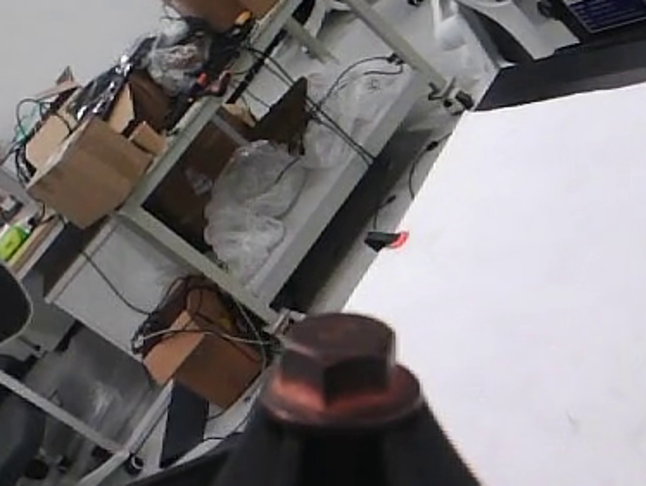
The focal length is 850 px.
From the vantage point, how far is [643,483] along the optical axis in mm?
433

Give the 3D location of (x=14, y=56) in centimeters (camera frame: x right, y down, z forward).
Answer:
(-116.7, -70.7, 320.9)

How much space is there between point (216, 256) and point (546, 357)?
170.8 cm

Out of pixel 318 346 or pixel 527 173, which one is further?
pixel 527 173

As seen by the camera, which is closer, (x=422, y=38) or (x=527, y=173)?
(x=527, y=173)

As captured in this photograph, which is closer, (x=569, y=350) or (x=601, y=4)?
(x=569, y=350)

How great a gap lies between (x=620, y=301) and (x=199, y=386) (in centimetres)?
168.9

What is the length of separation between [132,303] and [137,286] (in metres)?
0.050

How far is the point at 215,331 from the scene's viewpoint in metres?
2.105

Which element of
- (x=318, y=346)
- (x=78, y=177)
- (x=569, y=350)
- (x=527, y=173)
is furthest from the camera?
(x=78, y=177)

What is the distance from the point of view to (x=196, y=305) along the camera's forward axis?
2165 millimetres

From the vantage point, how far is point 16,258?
2340 millimetres

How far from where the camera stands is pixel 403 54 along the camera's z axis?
210.7 centimetres

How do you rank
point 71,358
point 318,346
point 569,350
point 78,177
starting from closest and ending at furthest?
point 318,346
point 569,350
point 78,177
point 71,358

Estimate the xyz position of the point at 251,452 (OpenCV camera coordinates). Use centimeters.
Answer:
(-0.8, 2.4, 9.9)

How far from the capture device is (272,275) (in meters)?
2.111

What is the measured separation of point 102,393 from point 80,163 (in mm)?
899

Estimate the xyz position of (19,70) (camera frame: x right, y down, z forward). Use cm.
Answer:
(-115.0, -65.7, 322.0)

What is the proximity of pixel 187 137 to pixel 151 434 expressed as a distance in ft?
3.072

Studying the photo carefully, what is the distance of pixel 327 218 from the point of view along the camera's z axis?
6.861 feet

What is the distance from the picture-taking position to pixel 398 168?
221.4 centimetres

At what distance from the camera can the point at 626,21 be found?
752 mm

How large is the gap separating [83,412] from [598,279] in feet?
7.454
